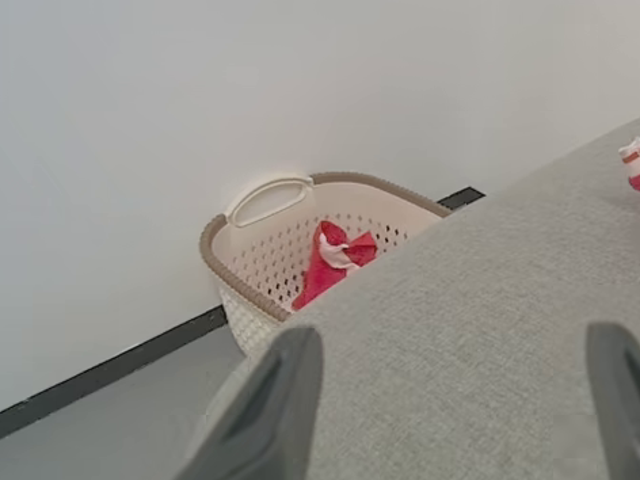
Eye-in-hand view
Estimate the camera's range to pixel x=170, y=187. About 70.1 centimetres.
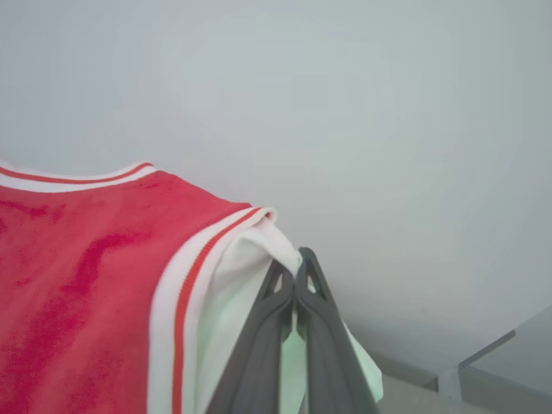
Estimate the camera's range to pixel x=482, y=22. About 15.3 centimetres.
